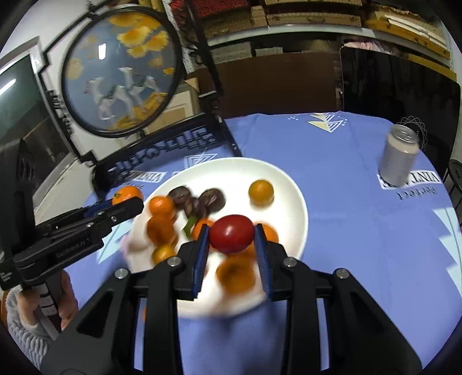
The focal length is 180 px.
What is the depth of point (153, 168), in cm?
43.0
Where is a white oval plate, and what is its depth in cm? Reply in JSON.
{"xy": [231, 175], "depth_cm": 30.6}
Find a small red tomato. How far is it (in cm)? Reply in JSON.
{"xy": [231, 233], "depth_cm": 10.8}
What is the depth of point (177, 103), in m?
1.076
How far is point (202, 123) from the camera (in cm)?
37.7
